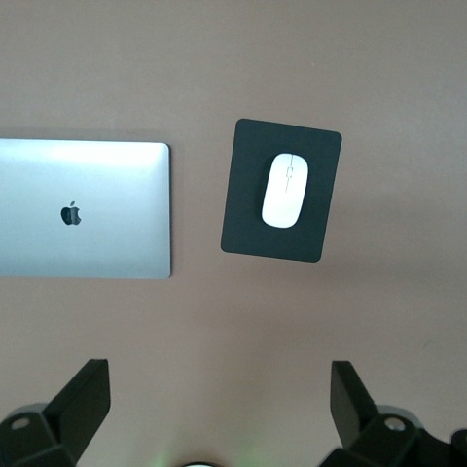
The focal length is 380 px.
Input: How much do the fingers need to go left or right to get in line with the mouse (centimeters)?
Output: Right 7.5 centimetres
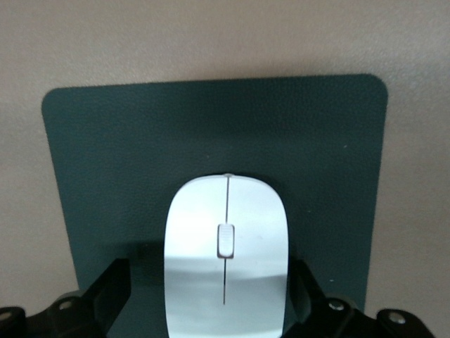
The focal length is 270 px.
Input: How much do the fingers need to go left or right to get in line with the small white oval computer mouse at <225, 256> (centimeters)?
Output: Right 1.0 centimetres
